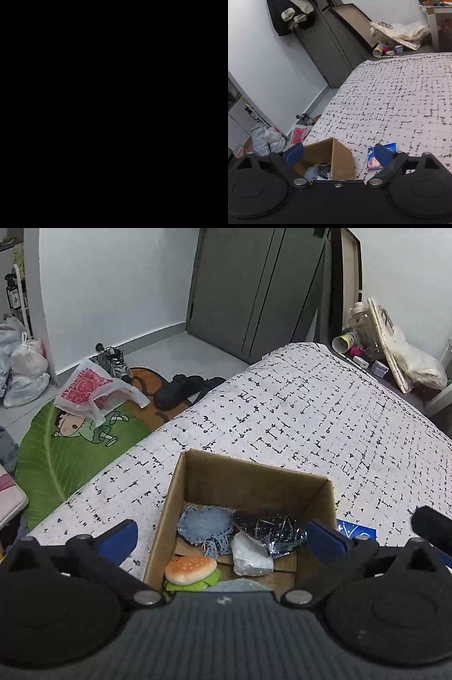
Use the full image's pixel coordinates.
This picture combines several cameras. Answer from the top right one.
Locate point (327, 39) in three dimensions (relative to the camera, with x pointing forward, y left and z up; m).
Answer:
(1.243, 0.130, 0.791)

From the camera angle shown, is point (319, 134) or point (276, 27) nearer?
point (319, 134)

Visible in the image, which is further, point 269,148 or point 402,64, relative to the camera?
point 269,148

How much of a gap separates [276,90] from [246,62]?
46.3 cm

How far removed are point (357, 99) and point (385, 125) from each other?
0.177 metres

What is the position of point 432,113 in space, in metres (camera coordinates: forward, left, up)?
(0.271, -0.240, -0.003)

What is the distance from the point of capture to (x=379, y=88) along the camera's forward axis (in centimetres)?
47.2

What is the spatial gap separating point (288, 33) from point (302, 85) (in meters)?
0.678

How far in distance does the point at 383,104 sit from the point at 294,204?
395 mm

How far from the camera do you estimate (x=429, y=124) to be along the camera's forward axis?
0.258m

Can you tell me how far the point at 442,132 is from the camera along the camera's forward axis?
222 mm

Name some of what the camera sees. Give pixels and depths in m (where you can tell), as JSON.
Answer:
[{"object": "packet", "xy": [370, 155]}, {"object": "foil bag", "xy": [322, 168], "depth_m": 0.281}, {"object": "bedspread", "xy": [412, 96], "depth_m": 0.354}]

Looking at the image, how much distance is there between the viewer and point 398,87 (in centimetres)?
42.0

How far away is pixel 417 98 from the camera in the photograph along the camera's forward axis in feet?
1.105

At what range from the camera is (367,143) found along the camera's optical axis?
0.331 metres

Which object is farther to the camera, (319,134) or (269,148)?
(269,148)

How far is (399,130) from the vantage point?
30.1cm

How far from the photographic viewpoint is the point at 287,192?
4.5 cm
